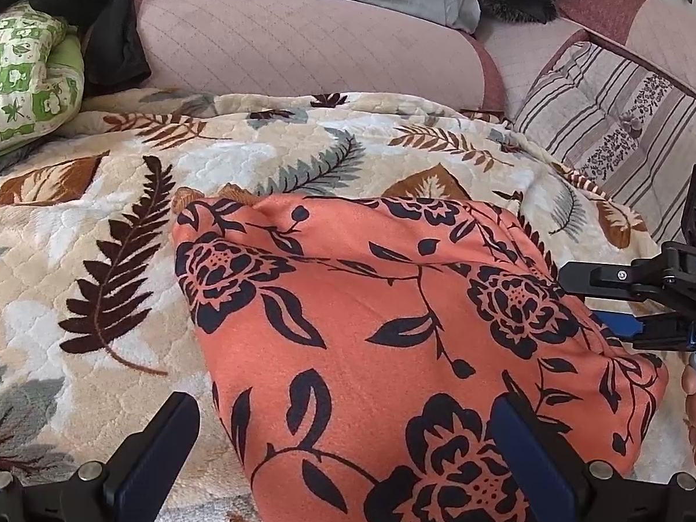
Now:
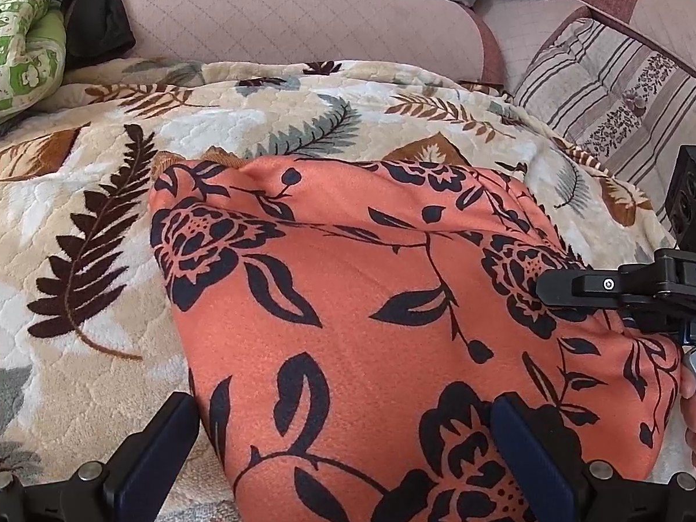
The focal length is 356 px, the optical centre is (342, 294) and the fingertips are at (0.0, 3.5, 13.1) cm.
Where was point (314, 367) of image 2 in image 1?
[319, 380]
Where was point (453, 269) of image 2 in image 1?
[441, 298]
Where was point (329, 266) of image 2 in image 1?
[333, 297]
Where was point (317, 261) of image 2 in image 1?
[323, 293]
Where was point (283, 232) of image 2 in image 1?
[293, 267]
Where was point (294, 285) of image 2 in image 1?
[303, 313]
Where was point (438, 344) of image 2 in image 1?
[424, 362]
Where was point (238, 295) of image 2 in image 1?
[257, 321]
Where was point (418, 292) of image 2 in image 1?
[408, 319]
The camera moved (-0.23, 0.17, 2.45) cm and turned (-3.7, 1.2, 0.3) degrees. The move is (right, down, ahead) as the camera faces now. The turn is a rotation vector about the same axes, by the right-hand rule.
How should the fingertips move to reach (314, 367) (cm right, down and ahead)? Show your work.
In image 1: (319, 380)
Lens distortion: too large to triangulate
Estimated depth ≈ 10.0 cm
Right of the camera = (x − centre x) × depth / focal length = (314 − 342) × 10.0 / 356 = -0.8 cm
Down from the camera = (y − centre y) × depth / focal length = (367 − 294) × 10.0 / 356 = 2.1 cm
From the fingertips = (right, down, depth) − fingertips = (-0.8, 2.1, 10.0) − (0.0, 3.5, 13.1) = (-0.8, -1.4, -3.1) cm
Is that point where the fingertips would close? no
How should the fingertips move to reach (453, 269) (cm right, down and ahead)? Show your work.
In image 1: (441, 298)
Lens distortion: small
Without the rotation = (441, 298) rotated by (3.7, -1.2, -0.3) degrees = (433, 275)
Disparity in x = 433 − 453 = -20 px
Pixels from centre = 433 − 342 = 91 px
Depth = (focal length × move right − pixels from centre × move ahead) / disparity = (356 × (-0.23) − 91 × 2.45) / (-20) = (-81.88 − 222.95) / (-20) = -304.83 / (-20) = 15.2 cm
Right of the camera ≈ 4.9 cm
Down from the camera ≈ -1.1 cm
From the fingertips = (right, down, depth) − fingertips = (4.9, -1.1, 15.2) − (0.0, 3.5, 13.1) = (4.9, -4.6, 2.1) cm
Is that point where the fingertips would close? no
